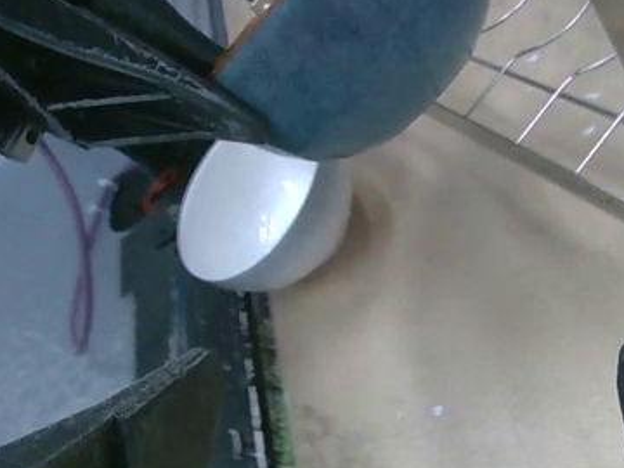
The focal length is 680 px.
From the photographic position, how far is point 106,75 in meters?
0.25

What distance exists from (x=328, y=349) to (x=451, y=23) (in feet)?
0.72

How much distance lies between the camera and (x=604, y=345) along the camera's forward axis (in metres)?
0.29

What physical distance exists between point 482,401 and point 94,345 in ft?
1.20

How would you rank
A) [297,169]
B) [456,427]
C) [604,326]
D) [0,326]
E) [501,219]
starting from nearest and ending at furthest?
1. [604,326]
2. [456,427]
3. [501,219]
4. [297,169]
5. [0,326]

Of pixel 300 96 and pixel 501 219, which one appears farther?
pixel 501 219

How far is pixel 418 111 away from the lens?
26.2 centimetres

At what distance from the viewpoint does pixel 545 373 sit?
0.30 m

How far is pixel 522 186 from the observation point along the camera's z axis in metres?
0.36

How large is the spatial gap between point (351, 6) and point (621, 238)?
0.17 m

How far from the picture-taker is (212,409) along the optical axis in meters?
0.14

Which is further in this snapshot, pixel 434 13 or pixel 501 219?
pixel 501 219

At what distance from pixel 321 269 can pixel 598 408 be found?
0.21 meters

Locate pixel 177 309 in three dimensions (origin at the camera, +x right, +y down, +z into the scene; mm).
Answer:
(-97, 56, 519)

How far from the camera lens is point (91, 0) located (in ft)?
0.78

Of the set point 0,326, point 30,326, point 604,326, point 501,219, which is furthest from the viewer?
point 0,326

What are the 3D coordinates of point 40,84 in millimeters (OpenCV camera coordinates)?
(-93, -52, 258)

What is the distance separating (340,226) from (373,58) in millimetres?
169

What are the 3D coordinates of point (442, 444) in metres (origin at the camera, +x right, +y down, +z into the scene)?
(0.064, 0.103, 0.323)

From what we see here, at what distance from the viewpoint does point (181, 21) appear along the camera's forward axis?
0.814 ft

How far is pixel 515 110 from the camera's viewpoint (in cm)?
38.3

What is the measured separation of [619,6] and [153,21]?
0.16 metres

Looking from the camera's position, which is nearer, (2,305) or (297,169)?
(297,169)
